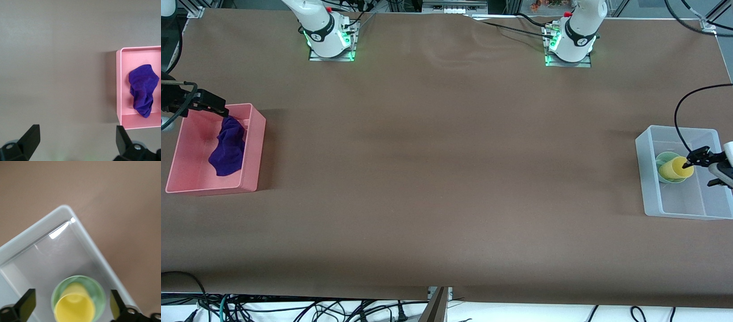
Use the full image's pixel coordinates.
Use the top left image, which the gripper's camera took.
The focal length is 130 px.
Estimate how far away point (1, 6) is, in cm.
49.2
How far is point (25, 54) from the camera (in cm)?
53.3
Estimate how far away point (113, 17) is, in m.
0.514
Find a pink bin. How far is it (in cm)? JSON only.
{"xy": [118, 87], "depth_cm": 52.0}
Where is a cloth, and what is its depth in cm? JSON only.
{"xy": [143, 91], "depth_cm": 52.3}
